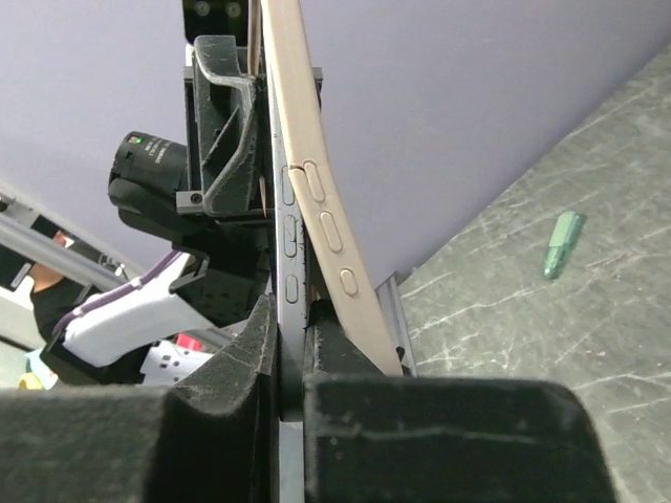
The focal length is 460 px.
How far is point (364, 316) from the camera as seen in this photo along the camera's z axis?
10.9 cm

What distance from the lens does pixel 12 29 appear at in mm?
594

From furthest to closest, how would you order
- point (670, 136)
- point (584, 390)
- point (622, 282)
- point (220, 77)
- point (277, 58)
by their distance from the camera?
point (670, 136), point (622, 282), point (584, 390), point (220, 77), point (277, 58)

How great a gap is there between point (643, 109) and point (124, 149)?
580 millimetres

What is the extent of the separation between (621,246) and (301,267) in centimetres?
47.1

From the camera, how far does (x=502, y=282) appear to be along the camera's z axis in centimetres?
58.5

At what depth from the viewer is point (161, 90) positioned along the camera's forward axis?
2.108ft

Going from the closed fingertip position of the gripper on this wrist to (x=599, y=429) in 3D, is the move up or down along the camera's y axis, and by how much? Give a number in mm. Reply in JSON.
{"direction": "down", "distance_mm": 136}

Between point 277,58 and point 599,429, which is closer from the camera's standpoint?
point 277,58

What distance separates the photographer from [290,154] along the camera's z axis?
0.12m

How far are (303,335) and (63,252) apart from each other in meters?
0.76

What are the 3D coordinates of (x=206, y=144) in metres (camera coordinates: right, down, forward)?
(-0.064, -0.053, 0.223)

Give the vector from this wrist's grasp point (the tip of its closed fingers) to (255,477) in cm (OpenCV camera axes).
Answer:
(0.0, 1.1, -9.1)

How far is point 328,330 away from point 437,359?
1.736 ft

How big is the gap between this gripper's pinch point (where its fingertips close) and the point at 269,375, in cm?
6.7

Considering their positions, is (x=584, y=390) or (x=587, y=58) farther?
(x=587, y=58)

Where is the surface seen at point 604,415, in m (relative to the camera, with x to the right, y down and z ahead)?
(0.234, 0.143, 0.401)

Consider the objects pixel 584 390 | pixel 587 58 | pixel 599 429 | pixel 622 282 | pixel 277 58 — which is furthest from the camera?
pixel 587 58

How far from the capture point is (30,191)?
72.9 centimetres

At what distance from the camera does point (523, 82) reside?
2.018 ft

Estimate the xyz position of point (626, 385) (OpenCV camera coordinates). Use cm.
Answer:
(25.3, 11.6, 40.1)

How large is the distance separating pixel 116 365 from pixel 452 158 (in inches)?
20.42

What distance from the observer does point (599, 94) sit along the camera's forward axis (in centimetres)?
62.9

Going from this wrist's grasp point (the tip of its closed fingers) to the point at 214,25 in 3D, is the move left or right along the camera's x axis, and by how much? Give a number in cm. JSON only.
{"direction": "left", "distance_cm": 5.9}

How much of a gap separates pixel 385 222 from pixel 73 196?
1.682 feet

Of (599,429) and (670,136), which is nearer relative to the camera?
(599,429)

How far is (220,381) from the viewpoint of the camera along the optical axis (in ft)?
0.26
